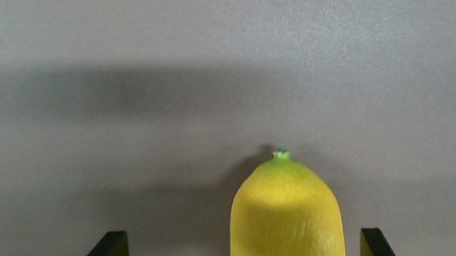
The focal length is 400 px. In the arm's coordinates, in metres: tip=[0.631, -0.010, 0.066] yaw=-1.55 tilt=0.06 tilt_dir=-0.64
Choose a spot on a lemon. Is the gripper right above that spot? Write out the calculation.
Lemon: at (287, 247)
Spot straight below the gripper: (246, 210)
Gap right in the image ≈ 0.019 m
Gap up in the image ≈ -0.012 m
Image right, in the arm's axes = (cos(yaw), sin(yaw)) = (cos(-1.55), sin(-1.55)) = (0.021, -1.000)
Image up, in the arm's axes = (-sin(yaw), cos(yaw)) = (1.000, 0.021)
Move = gap right * image right + gap up * image up = 0.019 * (0.021, -1.000) + (-0.012) * (1.000, 0.021) = (-0.012, -0.019) m
New position = tip + move = (0.631, -0.010) + (-0.012, -0.019) = (0.619, -0.029) m
Distance to move = sqrt((-0.012)^2 + (-0.019)^2) = 0.022 m
Lined up (within 0.02 m)? 0.022 >= 0.02, so no
